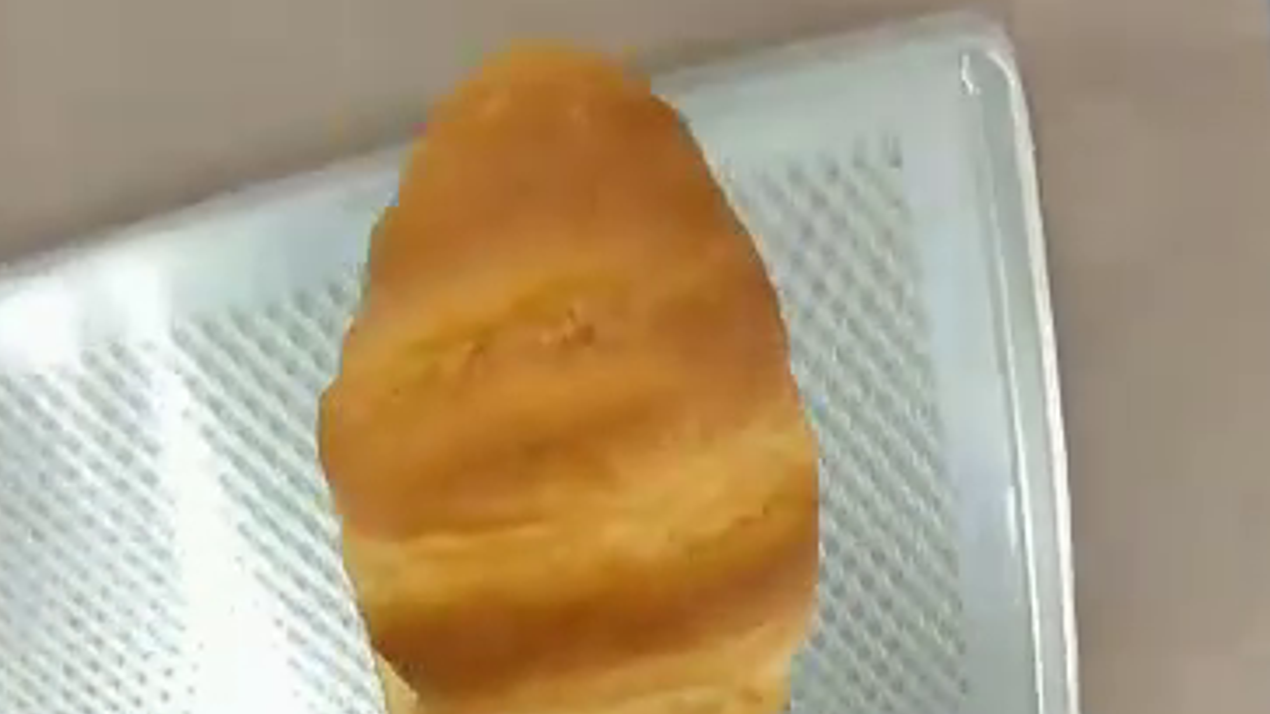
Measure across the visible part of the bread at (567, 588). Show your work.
Actual size ≈ 4.2 cm
Edge pixels: (368, 637), (817, 528)
Size in pixels = √((817 − 368)² + (637 − 528)²) = 462 px
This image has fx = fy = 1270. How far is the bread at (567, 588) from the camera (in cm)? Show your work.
Distance = focal length × actual size / size in pixels = 1270 × 4.2 / 462 = 11.5 cm
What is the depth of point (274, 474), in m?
0.315
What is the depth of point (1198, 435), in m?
0.330
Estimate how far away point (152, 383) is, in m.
0.304
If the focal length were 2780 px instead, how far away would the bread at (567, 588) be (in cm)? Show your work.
Distance = focal length × actual size / size in pixels = 2780 × 4.2 / 462 = 25.3 cm
